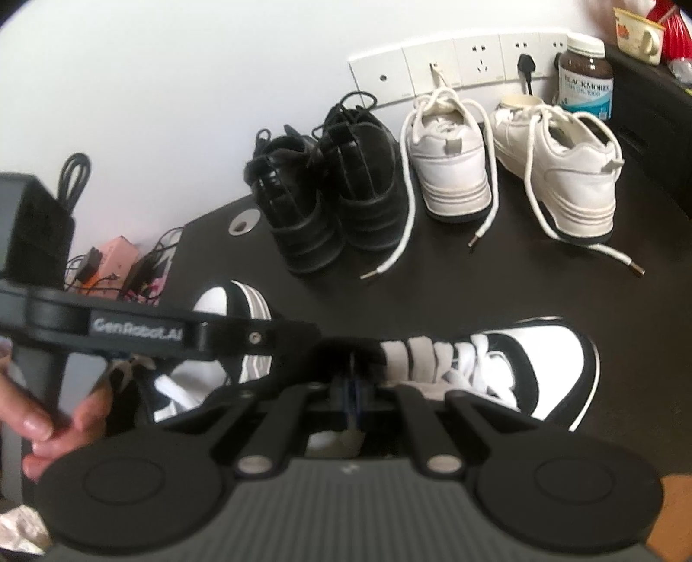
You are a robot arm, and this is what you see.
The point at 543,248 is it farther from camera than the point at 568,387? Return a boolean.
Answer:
true
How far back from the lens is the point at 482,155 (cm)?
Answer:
approx. 29.2 cm
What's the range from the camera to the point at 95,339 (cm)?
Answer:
approx. 8.6 cm
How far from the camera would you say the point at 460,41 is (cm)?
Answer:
approx. 36.2 cm
